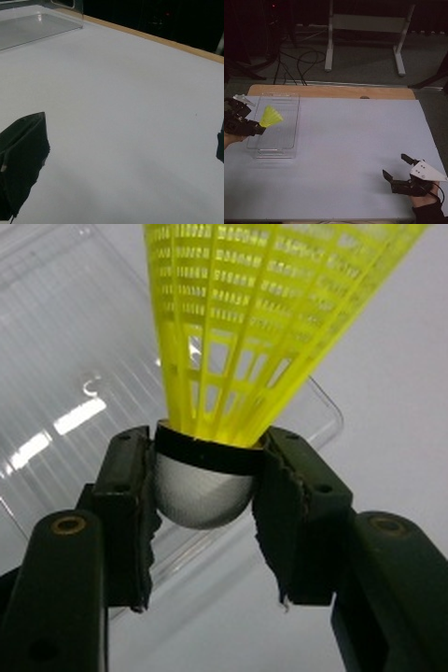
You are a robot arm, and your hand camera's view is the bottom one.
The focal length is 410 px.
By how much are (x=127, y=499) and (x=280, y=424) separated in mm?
219

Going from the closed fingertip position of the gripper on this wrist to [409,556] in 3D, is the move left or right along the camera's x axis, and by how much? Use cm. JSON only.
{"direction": "right", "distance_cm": 3.6}

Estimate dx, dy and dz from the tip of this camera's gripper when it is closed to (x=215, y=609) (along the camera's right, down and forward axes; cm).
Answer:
(0.1, 9.2, 13.7)

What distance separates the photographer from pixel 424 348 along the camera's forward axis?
0.318 m

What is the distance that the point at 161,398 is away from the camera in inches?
10.77

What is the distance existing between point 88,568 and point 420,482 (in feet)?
0.914

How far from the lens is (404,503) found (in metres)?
0.288

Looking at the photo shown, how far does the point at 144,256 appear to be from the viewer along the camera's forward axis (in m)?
0.294

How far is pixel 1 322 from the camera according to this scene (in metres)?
0.266

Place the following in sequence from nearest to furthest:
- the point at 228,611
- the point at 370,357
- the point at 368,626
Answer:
the point at 368,626
the point at 228,611
the point at 370,357

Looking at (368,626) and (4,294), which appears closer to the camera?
(368,626)

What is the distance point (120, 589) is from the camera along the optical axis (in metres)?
0.079

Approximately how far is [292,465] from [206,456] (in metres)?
0.019

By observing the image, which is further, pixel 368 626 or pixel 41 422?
pixel 41 422

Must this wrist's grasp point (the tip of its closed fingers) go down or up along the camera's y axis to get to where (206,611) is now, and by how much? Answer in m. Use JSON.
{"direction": "down", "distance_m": 0.093}

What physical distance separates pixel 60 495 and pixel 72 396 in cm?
6.7

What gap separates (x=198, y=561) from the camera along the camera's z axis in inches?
10.05

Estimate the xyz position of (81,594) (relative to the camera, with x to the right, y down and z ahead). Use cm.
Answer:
(-2.0, 2.1, 5.4)

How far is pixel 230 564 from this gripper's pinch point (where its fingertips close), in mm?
159

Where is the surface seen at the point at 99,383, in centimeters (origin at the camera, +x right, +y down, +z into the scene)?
(-8.5, -4.4, 26.9)

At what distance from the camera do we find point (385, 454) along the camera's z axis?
293 millimetres

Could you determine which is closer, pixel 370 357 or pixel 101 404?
pixel 101 404

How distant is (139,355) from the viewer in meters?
0.278

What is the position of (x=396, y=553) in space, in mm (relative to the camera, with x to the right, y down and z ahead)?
(27, 17, 69)

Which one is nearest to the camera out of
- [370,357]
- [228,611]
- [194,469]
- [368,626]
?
[368,626]

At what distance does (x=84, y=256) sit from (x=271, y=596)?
0.270 meters
